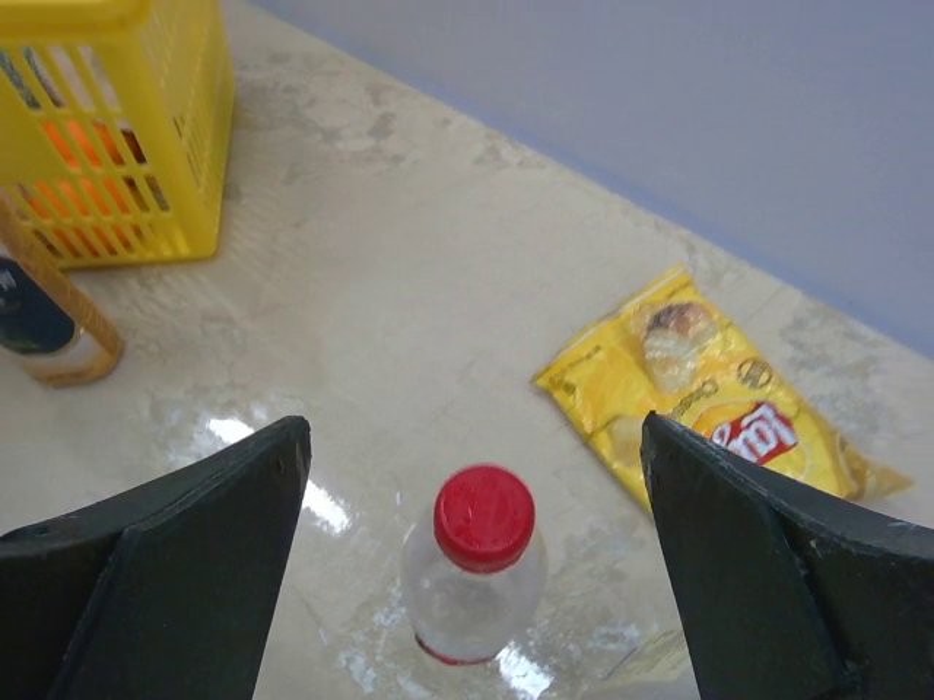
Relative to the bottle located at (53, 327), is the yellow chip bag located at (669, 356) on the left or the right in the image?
Right.
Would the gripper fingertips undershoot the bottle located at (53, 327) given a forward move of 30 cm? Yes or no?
No.
